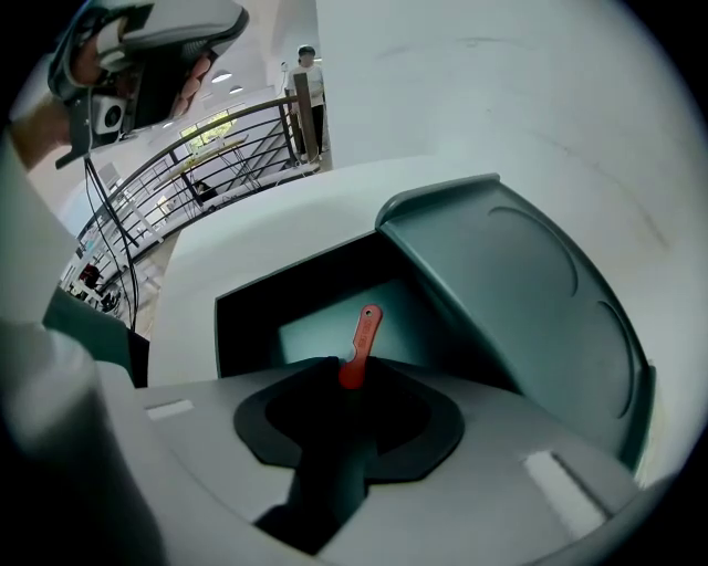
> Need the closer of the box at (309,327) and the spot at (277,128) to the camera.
the box at (309,327)
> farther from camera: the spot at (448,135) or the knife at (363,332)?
the spot at (448,135)
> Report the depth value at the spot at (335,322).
~5.0 in
